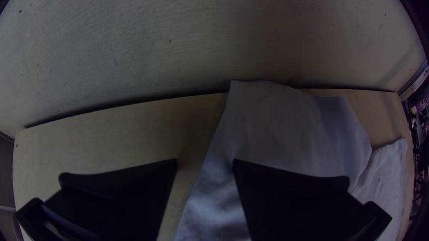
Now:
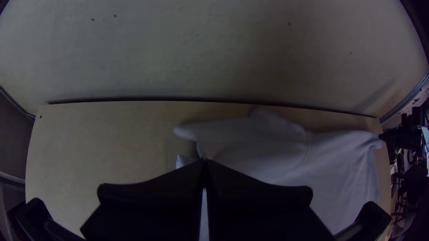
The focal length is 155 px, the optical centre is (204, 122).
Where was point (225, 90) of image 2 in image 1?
[234, 69]
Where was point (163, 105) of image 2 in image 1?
[136, 109]
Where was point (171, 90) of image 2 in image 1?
[148, 82]
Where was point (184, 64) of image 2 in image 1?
[153, 31]
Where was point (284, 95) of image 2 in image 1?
[317, 70]
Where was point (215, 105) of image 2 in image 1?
[221, 96]
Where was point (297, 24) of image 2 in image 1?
out of view
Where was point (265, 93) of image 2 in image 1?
[294, 69]
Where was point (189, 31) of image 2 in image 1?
out of view
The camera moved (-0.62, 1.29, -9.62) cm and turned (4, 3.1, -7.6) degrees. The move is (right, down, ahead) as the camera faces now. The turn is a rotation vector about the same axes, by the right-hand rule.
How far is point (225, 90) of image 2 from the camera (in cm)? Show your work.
Same point in image 1: (234, 69)
Lens distortion: small
Corrected for the turn = (234, 69) rotated by (-4, -3.1, 7.6) degrees = (231, 85)
Disparity in x = 231 - 225 = 6 px, too small to triangulate
Depth: about 24.5 cm
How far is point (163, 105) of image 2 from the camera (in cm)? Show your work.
Same point in image 1: (136, 109)
Lens distortion: too large to triangulate
Depth: about 22.8 cm
